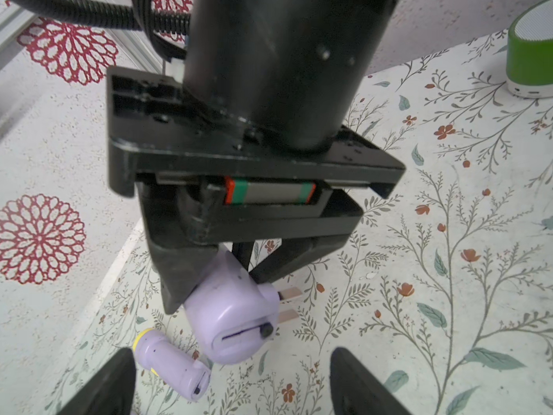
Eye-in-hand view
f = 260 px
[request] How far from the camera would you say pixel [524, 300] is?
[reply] around 0.217 meters
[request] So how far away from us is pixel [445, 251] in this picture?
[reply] around 0.259 meters
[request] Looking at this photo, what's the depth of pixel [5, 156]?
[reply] around 0.417 meters
